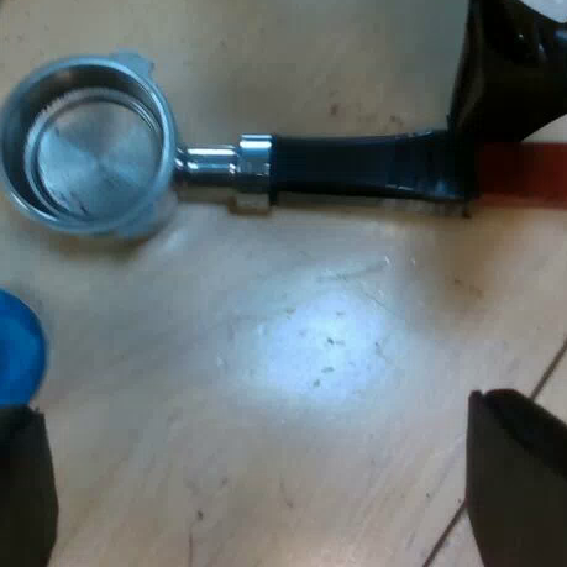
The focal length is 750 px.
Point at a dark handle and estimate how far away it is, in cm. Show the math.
Location: (429, 166)
Edge pixels: (271, 166), (473, 166)
Apparent size = 473 − 271 = 202 px
Real size ≈ 6.9 cm
Distance = focal length × real size ÷ apparent size = 750 × 6.9 ÷ 202 = 25.6 cm
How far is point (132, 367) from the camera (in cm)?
26.7
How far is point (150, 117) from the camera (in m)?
0.255
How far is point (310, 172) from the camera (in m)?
0.262
